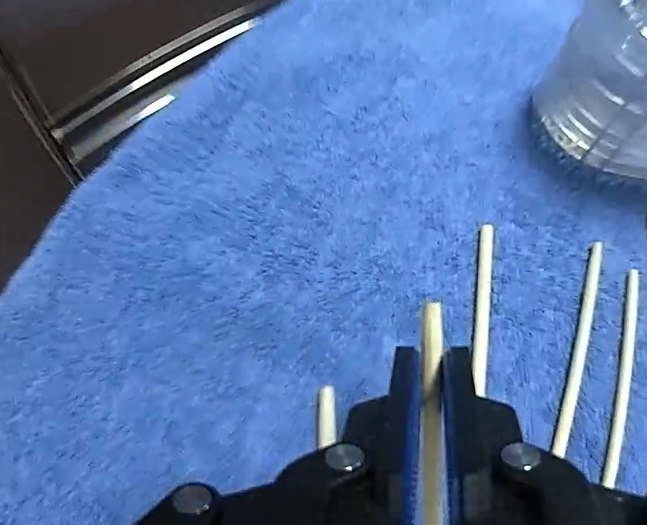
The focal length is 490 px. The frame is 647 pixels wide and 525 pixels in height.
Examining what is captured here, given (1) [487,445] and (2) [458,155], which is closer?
(1) [487,445]

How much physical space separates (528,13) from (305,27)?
0.490 feet

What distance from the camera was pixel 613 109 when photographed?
0.602ft

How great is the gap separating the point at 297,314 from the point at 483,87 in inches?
6.23

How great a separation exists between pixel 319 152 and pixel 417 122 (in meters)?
0.052

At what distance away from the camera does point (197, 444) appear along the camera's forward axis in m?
0.175

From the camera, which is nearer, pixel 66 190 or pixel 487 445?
pixel 487 445

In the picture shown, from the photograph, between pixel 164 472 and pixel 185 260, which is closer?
pixel 164 472

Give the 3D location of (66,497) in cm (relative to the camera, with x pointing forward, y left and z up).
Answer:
(16.5, 11.0, -9.5)

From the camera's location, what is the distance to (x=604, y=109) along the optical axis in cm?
18.7

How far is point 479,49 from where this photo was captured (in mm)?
257

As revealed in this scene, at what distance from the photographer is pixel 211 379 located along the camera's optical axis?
0.607ft

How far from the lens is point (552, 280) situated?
0.660ft

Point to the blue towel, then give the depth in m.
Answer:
(249, 254), 0.205 m

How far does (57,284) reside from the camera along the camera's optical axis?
0.649 ft

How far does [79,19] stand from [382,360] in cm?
24.7

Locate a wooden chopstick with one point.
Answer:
[433,334]

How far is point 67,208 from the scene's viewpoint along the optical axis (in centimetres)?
21.1

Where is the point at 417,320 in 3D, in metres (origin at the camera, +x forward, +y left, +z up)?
(0.194, -0.038, -0.023)
